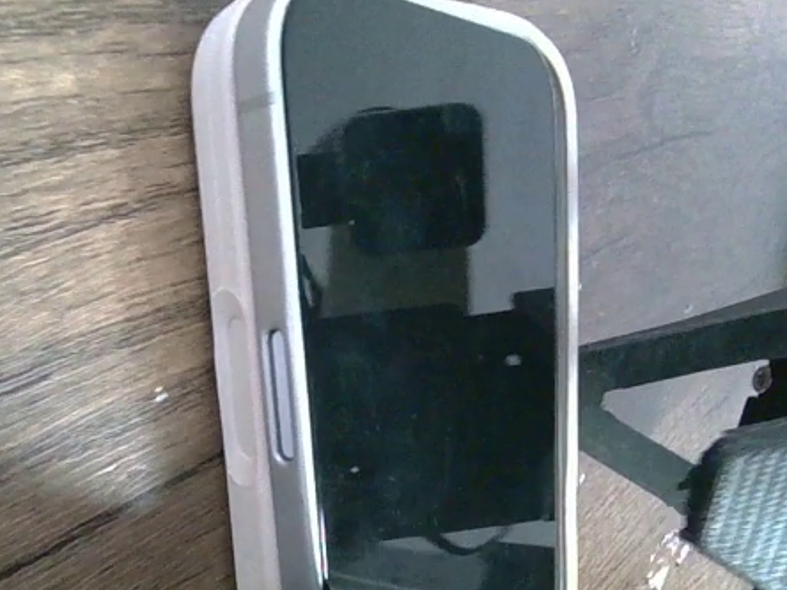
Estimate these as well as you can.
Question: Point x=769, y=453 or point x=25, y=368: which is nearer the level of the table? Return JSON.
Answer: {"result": "point x=25, y=368"}

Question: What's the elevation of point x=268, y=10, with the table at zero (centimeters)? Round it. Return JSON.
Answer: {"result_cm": 2}

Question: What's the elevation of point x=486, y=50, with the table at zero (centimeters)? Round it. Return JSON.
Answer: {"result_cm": 2}

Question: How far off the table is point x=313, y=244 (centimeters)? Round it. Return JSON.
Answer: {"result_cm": 2}

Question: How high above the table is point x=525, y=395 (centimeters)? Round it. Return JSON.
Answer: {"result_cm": 2}

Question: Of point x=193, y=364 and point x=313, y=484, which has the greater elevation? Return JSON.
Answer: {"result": "point x=313, y=484"}

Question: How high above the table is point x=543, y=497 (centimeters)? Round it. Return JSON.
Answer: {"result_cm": 2}

